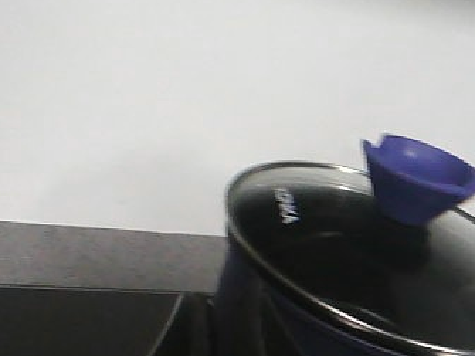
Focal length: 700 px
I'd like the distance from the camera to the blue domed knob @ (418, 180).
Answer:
30.2 cm from the camera.
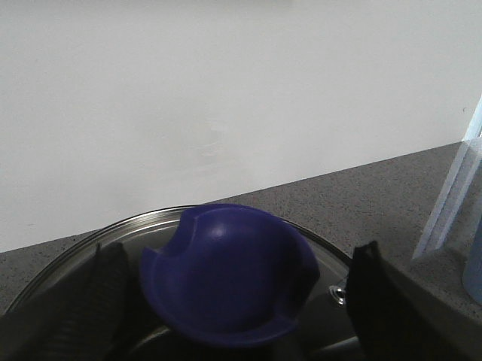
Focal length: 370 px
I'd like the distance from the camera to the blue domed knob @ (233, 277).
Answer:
13.4 cm from the camera.
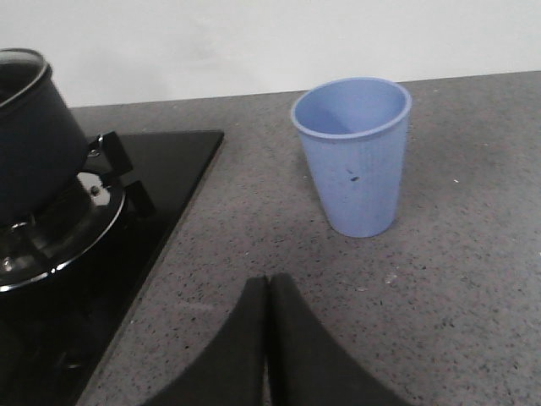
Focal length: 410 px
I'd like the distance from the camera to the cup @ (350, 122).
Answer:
32.5 cm from the camera.
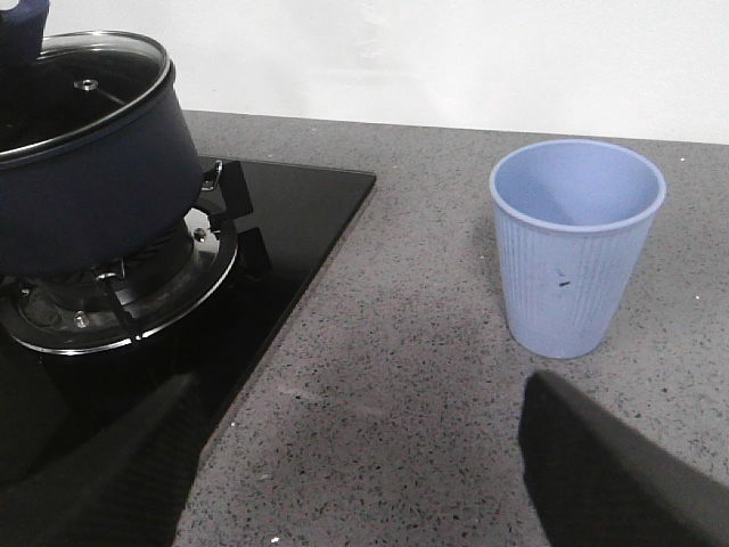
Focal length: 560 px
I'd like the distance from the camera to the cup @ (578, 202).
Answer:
31.2 cm from the camera.
